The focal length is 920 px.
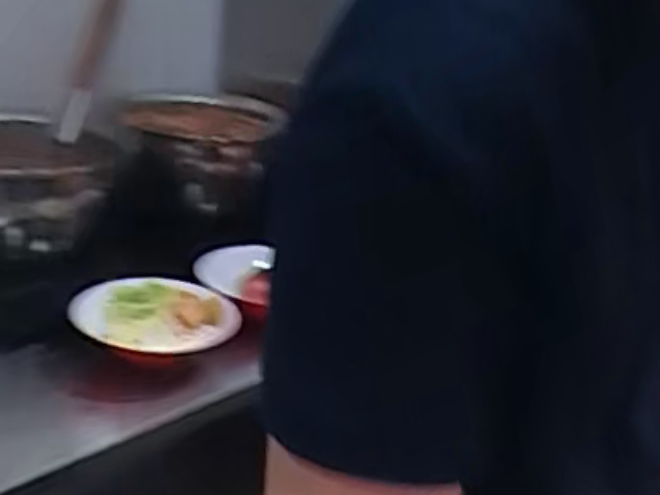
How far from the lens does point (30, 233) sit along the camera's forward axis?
1319 millimetres

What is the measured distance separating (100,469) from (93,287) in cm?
24.4

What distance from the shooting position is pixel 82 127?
4.535 ft

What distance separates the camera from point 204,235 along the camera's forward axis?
4.489 ft

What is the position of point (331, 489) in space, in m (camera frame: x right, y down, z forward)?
(0.001, 0.116, 0.442)

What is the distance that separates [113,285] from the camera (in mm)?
1215

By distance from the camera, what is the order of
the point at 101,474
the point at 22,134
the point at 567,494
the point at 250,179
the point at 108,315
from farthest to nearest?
the point at 250,179 → the point at 22,134 → the point at 108,315 → the point at 101,474 → the point at 567,494

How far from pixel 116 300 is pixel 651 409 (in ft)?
2.484

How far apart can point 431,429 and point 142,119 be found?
40.12 inches

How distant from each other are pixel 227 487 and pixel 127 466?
133 millimetres

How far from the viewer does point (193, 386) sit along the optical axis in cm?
109.7

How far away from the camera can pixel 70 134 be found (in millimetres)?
1408

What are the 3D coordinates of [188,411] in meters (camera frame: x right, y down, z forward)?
(-0.167, 0.193, 1.095)

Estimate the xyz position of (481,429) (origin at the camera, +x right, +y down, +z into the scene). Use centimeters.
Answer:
(9.9, 11.9, 60.2)

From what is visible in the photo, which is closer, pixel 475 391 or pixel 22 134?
pixel 475 391

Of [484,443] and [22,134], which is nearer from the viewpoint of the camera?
[484,443]

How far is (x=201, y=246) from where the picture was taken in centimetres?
135.9

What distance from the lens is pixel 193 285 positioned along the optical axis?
1.236 metres

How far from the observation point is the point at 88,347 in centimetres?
108.6

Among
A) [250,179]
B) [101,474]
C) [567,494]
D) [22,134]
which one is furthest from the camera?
[250,179]

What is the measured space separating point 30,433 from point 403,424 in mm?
694

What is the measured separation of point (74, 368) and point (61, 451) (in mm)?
98

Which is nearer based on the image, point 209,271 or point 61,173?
point 61,173
